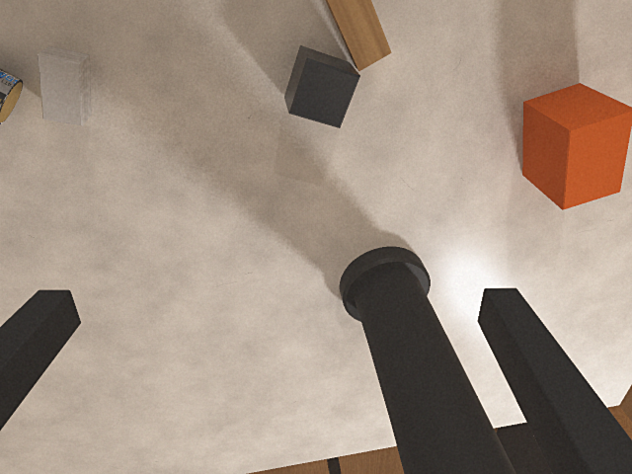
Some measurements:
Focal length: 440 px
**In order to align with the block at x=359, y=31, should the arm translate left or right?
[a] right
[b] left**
[a] right

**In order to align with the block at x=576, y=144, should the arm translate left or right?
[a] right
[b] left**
[a] right

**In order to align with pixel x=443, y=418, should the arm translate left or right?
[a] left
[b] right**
[b] right

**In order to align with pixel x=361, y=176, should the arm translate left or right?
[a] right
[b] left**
[a] right

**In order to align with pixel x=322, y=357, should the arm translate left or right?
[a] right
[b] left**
[a] right

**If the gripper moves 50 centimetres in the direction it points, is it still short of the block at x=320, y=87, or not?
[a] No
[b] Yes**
[a] No

